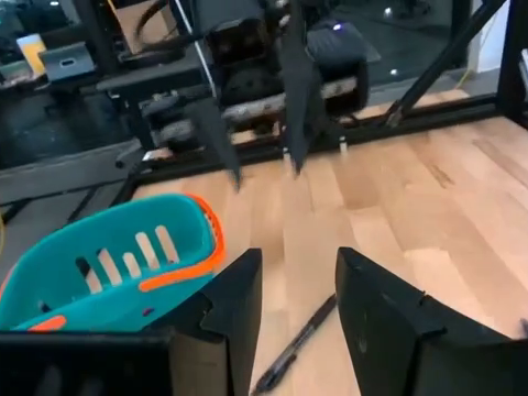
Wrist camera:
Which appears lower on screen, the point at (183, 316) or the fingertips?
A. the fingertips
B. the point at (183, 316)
B. the point at (183, 316)
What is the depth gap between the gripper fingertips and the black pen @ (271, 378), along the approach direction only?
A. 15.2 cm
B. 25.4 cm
A. 15.2 cm
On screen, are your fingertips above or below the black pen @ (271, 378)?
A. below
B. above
B. above
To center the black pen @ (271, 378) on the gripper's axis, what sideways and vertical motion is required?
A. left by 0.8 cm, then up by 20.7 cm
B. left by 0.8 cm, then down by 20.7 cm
B. left by 0.8 cm, then down by 20.7 cm
